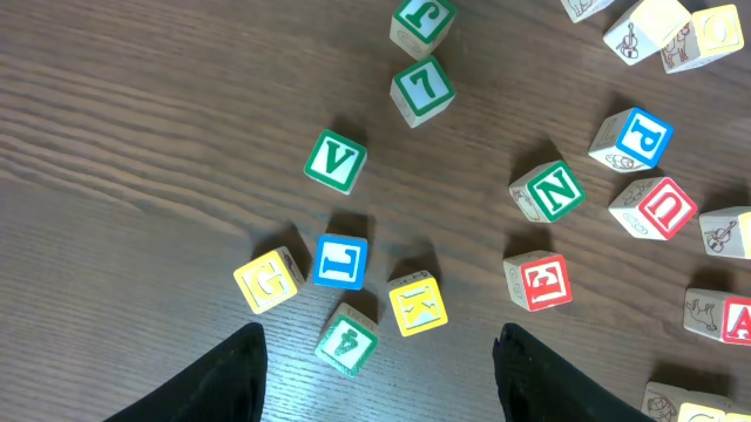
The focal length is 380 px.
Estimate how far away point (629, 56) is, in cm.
26.5
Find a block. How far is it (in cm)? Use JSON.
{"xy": [424, 94], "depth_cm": 23.6}
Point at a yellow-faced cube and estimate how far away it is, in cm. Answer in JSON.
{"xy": [270, 279], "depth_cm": 23.1}
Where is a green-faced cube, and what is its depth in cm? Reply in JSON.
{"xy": [548, 194], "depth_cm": 23.7}
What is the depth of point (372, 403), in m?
0.263
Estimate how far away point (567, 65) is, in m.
0.270
